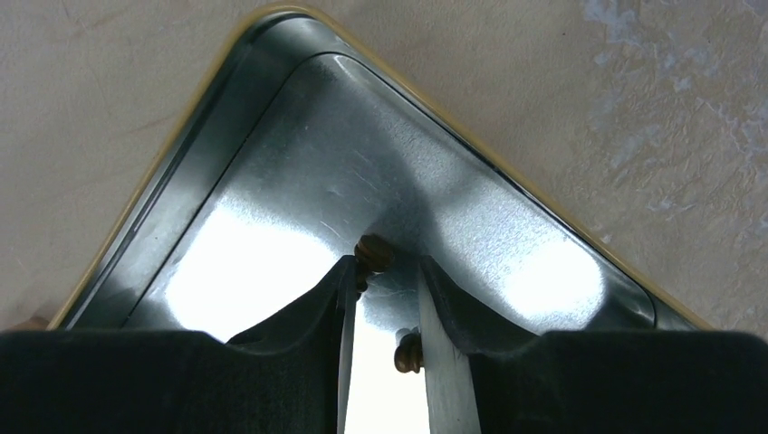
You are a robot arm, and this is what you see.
How far to the side of the end effector does the shiny scratched metal tin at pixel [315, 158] lie?
left: 2.9 centimetres
Tell me the distance between the camera and the shiny scratched metal tin.
about 15.9 centimetres
